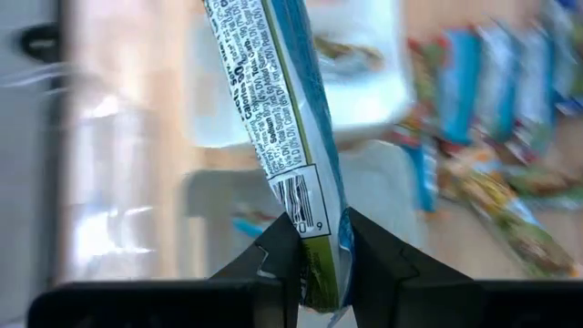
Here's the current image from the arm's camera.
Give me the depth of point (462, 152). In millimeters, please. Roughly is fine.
270 mm.
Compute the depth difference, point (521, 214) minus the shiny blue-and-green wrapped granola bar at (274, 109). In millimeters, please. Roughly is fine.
157 mm.
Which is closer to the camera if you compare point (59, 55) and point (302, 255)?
Point (302, 255).
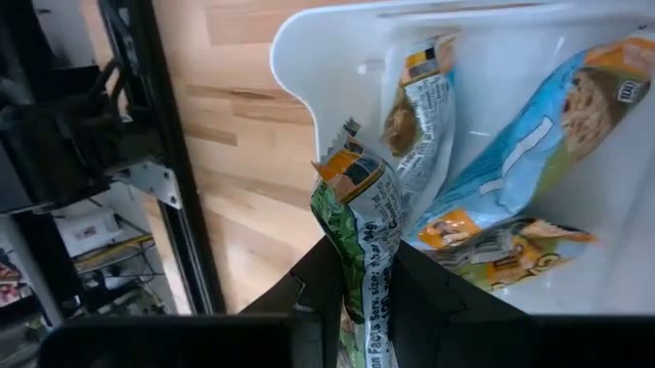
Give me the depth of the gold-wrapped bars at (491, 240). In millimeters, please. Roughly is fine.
163 mm.
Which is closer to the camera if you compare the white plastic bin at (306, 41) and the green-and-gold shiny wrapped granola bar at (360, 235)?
The green-and-gold shiny wrapped granola bar.
